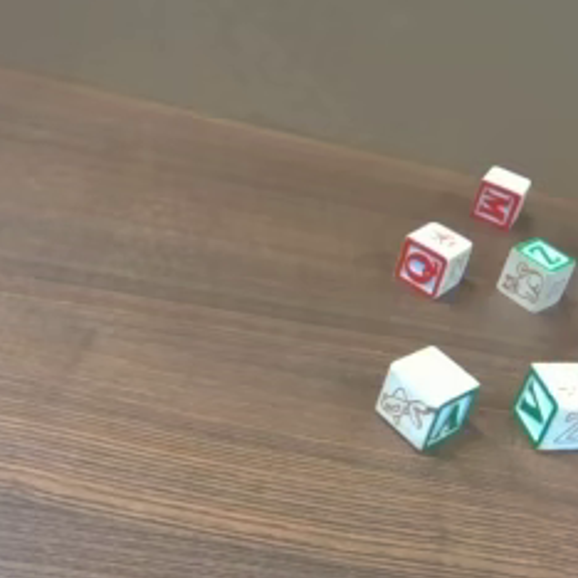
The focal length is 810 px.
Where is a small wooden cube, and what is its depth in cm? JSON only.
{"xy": [431, 386], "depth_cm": 34.9}
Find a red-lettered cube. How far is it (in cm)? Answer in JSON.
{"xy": [435, 250], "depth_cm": 45.2}
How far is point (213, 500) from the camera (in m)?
0.304
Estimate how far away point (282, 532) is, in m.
0.300
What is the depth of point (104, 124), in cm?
55.2
